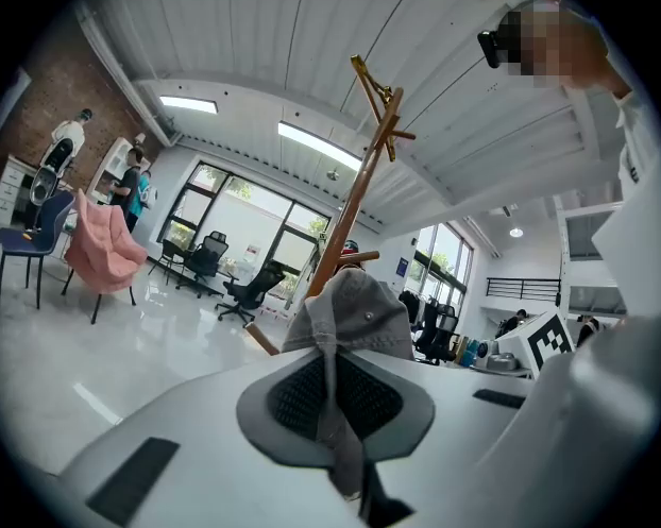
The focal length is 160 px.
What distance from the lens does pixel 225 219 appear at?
3.093 m

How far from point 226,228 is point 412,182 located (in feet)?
12.008

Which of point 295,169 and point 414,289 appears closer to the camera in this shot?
point 295,169

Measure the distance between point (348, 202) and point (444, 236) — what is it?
610.5 cm

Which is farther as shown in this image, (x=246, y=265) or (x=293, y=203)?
(x=293, y=203)

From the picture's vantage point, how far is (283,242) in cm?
352.3

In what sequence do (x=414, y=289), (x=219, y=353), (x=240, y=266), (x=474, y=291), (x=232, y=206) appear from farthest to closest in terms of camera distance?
(x=474, y=291) → (x=414, y=289) → (x=232, y=206) → (x=240, y=266) → (x=219, y=353)

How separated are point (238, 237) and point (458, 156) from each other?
13.074 ft

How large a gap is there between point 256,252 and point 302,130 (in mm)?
2125

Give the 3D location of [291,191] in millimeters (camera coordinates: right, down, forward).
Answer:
(-838, -1577, 3270)

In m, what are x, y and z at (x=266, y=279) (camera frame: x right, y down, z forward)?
(-0.882, 0.219, 2.106)

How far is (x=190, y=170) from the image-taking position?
2.695 metres

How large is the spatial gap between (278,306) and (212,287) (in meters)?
1.351

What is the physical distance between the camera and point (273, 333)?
2.339m

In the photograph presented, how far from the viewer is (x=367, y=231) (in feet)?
12.243

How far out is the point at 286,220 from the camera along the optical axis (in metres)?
3.514

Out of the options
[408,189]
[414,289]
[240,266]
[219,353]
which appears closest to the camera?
[219,353]

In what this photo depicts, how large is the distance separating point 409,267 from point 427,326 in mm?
2315

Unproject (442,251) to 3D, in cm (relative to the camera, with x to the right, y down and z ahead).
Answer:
(379.1, -43.8, 481.4)

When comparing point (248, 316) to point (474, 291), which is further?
point (474, 291)

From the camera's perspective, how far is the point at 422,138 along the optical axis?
1.421 metres

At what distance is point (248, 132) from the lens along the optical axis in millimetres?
2178

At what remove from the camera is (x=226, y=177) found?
121.45 inches
